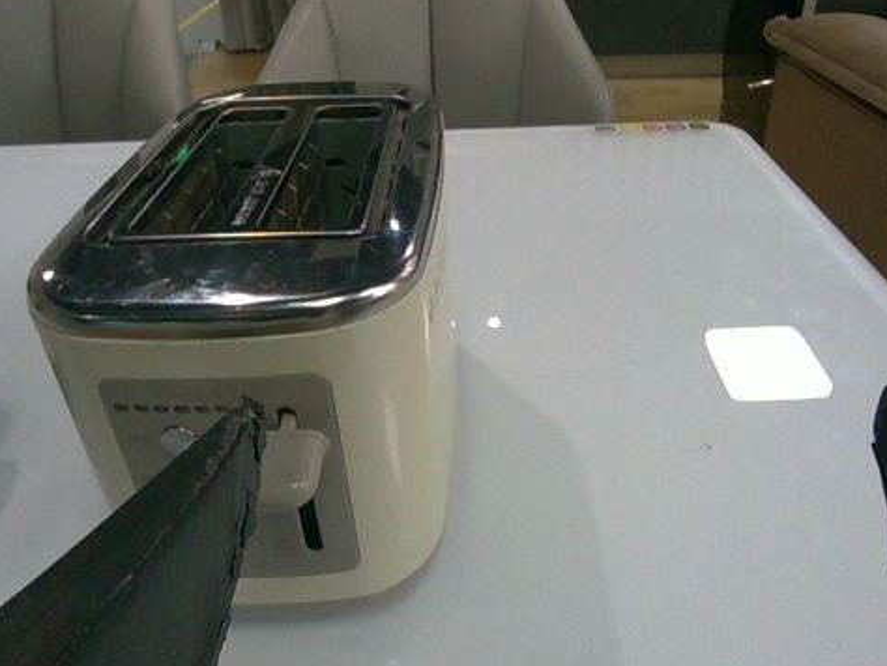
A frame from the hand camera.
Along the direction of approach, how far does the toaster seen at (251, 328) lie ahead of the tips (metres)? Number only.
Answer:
0.127
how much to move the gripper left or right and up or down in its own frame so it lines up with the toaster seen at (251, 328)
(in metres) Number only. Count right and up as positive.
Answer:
(-0.085, -0.081)
